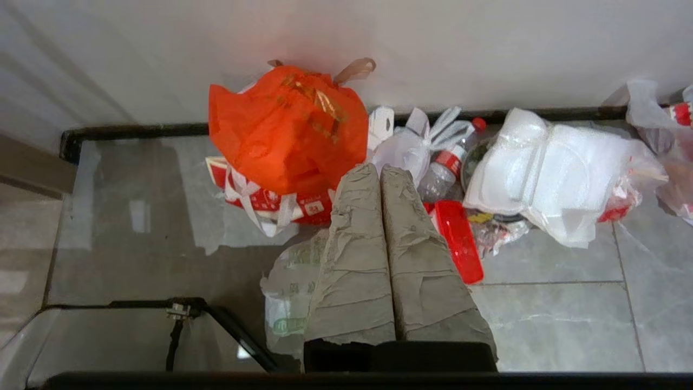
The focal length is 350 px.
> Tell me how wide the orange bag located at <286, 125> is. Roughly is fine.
Approximately 0.24 m
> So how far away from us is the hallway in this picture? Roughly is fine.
Approximately 0.69 m
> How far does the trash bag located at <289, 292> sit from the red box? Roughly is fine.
Approximately 0.34 m
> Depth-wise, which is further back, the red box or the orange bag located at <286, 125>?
The red box
